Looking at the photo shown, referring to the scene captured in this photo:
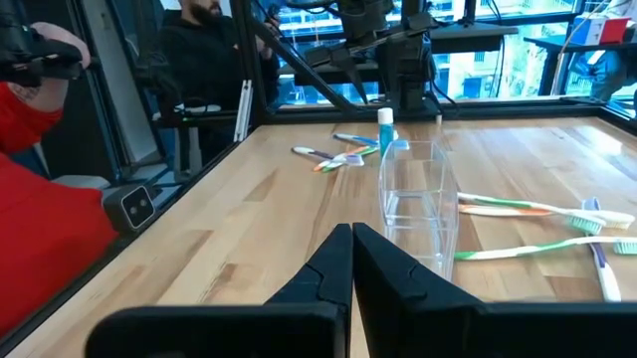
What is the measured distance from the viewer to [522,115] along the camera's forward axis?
69.0 centimetres

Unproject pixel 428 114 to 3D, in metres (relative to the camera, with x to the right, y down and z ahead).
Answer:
(0.227, -0.140, 0.702)

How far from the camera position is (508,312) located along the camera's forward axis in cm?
3.4

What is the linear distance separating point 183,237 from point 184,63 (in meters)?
0.690

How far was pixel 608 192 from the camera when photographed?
16.17 inches

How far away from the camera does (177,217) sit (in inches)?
17.39

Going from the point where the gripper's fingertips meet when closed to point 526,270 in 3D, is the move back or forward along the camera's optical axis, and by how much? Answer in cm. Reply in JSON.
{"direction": "forward", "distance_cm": 19.0}

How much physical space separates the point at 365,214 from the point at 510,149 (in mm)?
313

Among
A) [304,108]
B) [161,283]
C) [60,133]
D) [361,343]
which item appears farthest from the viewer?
[60,133]

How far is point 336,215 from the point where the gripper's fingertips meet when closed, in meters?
0.307

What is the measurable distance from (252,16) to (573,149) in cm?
67.0

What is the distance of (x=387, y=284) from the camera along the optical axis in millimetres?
65

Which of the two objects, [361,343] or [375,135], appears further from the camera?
[375,135]

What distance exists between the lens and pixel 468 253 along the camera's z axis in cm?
32.3

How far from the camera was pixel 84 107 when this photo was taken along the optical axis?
84.42 inches

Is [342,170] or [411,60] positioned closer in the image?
[342,170]

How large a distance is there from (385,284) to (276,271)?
0.280m

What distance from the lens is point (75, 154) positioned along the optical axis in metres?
2.288

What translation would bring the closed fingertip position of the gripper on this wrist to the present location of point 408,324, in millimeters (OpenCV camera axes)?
(4, 7, -54)

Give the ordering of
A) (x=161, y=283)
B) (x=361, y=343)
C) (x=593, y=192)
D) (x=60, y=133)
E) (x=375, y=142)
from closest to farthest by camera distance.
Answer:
(x=361, y=343), (x=161, y=283), (x=593, y=192), (x=375, y=142), (x=60, y=133)

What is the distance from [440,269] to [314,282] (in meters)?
0.271

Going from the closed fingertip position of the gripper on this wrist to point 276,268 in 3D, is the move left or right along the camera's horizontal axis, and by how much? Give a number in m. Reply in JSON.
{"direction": "left", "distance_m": 0.061}

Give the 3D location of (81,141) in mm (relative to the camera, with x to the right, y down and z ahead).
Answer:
(-1735, -262, 2253)

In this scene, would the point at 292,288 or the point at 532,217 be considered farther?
the point at 532,217

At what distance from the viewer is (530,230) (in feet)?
1.154

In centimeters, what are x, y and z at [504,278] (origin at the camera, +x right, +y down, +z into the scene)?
(16.5, 9.3, 29.3)

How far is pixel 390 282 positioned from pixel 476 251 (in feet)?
1.006
